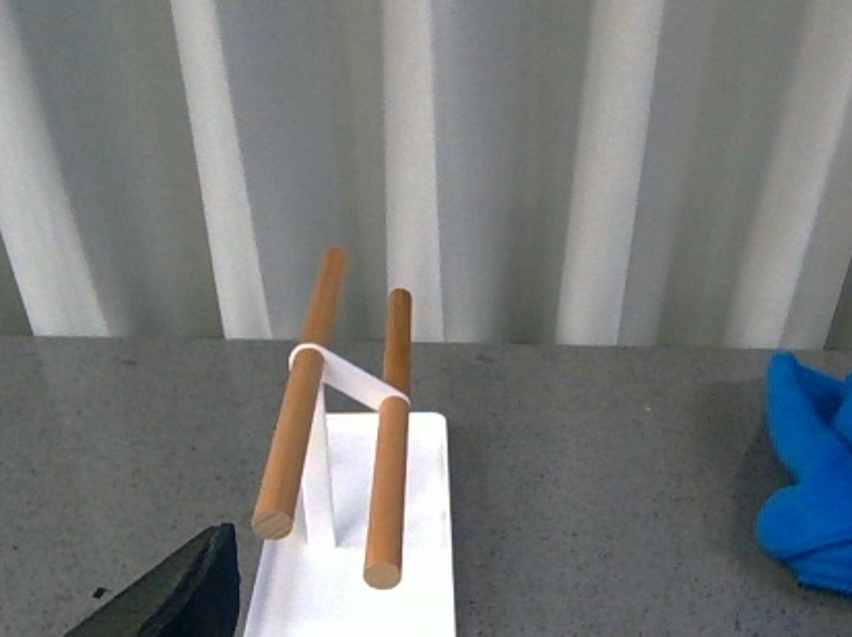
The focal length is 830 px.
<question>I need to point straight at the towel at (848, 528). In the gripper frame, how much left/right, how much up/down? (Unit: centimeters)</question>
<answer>right: 17.9 centimetres, then down: 21.1 centimetres</answer>
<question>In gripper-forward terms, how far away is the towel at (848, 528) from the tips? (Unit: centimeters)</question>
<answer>25.9 centimetres</answer>
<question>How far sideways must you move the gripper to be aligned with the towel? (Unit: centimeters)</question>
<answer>right: 17.9 centimetres</answer>
